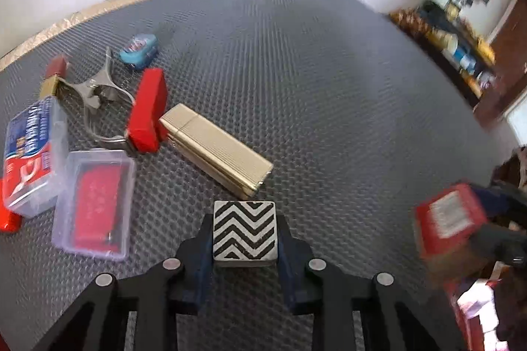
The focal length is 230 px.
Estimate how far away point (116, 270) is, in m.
0.122
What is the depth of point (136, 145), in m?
0.155
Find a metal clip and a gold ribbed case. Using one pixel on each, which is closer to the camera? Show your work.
Metal clip: at (95, 89), depth ≈ 17.1 cm
Gold ribbed case: at (216, 150), depth ≈ 14.8 cm
Comparison: 14.8 < 17.1
Closer to the camera: gold ribbed case
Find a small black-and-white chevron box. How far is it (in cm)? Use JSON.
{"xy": [245, 234], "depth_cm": 10.3}
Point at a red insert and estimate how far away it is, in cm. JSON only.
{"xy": [97, 204], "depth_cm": 12.6}
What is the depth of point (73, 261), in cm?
11.8
